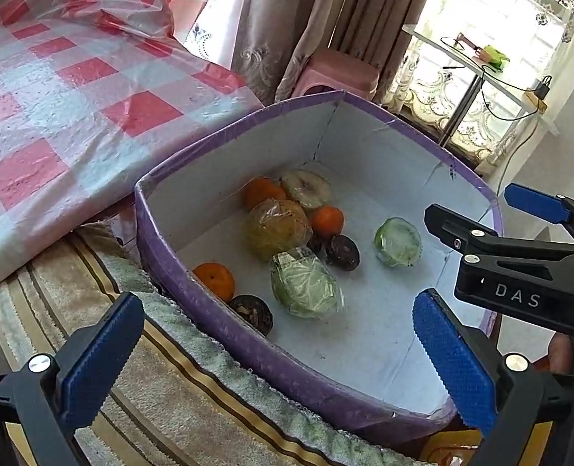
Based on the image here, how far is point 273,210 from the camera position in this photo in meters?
0.310

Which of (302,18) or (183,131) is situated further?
(302,18)

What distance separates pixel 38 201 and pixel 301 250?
0.748ft

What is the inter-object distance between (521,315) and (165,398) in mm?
158

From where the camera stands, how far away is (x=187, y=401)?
5.02 inches

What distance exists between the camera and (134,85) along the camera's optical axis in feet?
0.899

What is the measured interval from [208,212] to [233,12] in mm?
1010

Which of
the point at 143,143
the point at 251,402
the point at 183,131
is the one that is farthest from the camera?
the point at 183,131

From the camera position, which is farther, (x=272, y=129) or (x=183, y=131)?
(x=272, y=129)

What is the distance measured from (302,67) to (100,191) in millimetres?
1109

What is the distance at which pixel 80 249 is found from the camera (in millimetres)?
184

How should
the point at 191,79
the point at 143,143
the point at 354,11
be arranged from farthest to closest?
1. the point at 354,11
2. the point at 191,79
3. the point at 143,143

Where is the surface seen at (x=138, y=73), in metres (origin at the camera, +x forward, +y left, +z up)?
(0.289, 0.158, 0.165)

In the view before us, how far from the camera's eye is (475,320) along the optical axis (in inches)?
9.16

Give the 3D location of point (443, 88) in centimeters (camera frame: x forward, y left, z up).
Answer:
(156.9, -90.1, 80.3)

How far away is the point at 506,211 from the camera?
3.913 feet

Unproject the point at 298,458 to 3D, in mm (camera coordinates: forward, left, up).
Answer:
(125, -6, -105)

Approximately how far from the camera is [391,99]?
5.478 ft

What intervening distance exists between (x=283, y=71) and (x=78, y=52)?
96.9 centimetres

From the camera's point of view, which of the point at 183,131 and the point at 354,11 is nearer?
the point at 183,131

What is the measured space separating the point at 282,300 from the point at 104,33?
423mm

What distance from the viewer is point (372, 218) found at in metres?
0.417

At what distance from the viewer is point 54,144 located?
0.200m
